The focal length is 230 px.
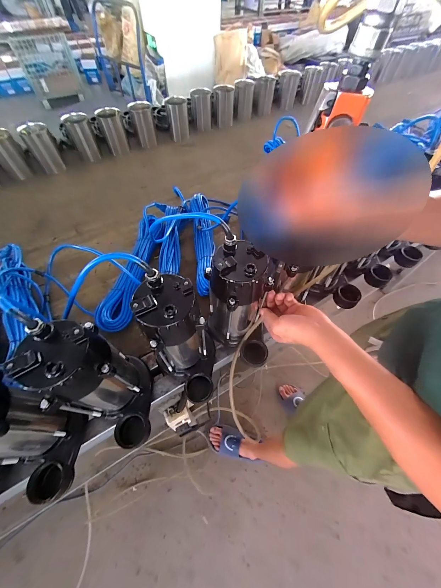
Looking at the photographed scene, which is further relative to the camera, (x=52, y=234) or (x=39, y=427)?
(x=52, y=234)

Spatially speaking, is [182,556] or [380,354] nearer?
[380,354]

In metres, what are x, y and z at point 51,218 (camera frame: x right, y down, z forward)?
(-0.554, -0.246, 0.746)

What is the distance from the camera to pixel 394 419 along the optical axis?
0.275 metres

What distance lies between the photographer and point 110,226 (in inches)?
28.57

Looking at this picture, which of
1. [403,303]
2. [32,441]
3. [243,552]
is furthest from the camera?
[403,303]

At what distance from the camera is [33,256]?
650mm

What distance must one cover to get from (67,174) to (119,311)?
70.7cm

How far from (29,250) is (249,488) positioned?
1.276 metres

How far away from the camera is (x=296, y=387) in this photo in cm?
124.8

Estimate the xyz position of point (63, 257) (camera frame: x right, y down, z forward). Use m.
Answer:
(-0.454, -0.105, 0.659)

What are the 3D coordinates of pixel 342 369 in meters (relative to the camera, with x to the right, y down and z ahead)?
(0.174, 0.107, 0.325)

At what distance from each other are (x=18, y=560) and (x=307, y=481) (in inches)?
52.06

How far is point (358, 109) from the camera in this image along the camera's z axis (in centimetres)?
18.2

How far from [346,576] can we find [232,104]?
2.057 m

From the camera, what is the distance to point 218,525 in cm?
96.5

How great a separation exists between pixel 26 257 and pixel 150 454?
0.982 meters

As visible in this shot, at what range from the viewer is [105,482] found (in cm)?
103.0

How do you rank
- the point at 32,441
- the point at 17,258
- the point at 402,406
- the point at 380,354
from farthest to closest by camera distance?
the point at 17,258
the point at 380,354
the point at 32,441
the point at 402,406

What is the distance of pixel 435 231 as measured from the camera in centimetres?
29.6

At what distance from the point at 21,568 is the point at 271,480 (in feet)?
3.769

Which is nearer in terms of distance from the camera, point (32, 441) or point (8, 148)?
point (32, 441)

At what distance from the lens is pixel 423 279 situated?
5.025 feet
